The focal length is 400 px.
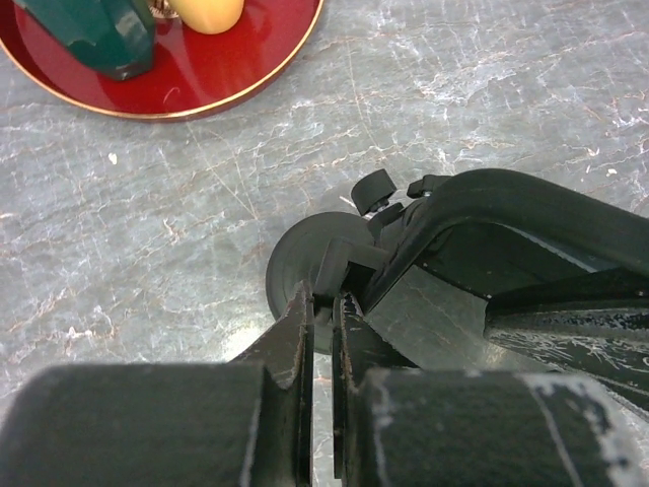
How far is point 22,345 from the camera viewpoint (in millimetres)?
309

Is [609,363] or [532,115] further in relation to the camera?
[532,115]

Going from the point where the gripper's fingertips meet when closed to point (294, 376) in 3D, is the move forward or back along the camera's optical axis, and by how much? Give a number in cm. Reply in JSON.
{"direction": "back", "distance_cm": 7.9}

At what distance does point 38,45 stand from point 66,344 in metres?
0.267

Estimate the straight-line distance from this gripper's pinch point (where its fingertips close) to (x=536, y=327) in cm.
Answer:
7.4

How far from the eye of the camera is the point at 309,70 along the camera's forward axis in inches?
14.59

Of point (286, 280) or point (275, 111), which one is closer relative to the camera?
point (286, 280)

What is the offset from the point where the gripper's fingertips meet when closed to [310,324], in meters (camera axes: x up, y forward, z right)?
(-0.003, -0.041, -0.004)

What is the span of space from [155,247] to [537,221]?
317mm

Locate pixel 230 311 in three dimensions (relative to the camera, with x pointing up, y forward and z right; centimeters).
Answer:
(-5.4, 32.3, -8.1)

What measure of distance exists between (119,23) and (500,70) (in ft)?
1.097

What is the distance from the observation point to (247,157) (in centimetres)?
35.0

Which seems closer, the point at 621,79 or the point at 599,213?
the point at 599,213

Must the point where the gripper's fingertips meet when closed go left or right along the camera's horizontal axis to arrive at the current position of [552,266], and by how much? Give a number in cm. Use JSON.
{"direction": "right", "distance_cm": 5.5}

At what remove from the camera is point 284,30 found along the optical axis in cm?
37.1

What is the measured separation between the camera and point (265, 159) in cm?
35.1

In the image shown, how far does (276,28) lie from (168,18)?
3.97 inches

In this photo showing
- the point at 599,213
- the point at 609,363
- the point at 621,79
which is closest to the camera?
the point at 599,213

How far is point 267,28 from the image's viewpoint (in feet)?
1.222

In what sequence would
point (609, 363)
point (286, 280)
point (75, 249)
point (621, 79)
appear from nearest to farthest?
point (609, 363) < point (286, 280) < point (75, 249) < point (621, 79)

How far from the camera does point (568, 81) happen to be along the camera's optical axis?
0.384m

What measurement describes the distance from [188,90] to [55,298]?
0.208m

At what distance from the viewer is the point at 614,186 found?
36.4 centimetres

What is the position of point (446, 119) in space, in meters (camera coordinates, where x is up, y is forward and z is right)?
(0.117, 0.368, 0.108)

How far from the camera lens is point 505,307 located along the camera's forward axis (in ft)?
0.346

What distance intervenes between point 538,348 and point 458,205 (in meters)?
0.056

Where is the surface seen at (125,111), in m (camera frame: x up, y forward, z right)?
(0.118, 0.346, -0.180)
